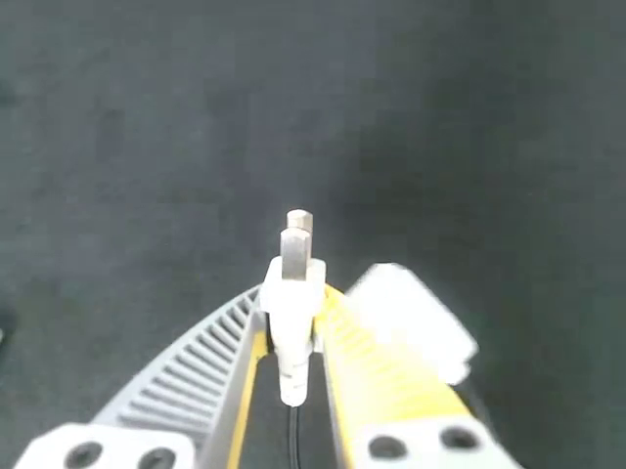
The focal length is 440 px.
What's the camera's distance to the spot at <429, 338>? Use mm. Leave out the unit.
176
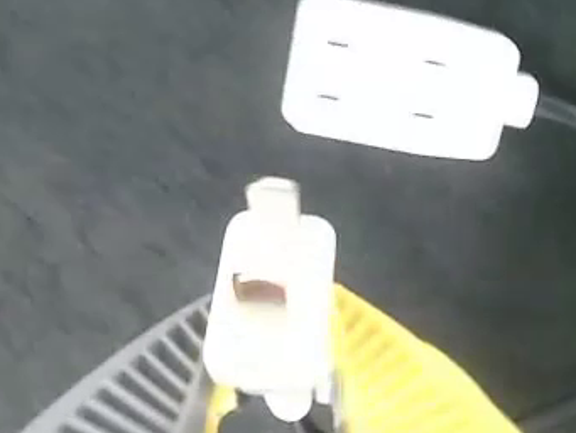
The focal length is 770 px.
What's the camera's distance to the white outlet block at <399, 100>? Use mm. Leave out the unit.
171
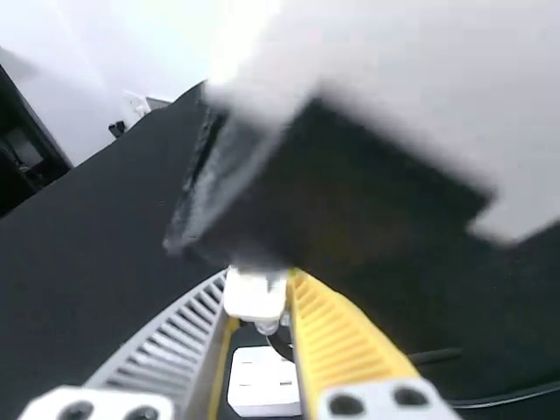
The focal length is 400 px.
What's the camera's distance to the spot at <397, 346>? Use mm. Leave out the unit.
228
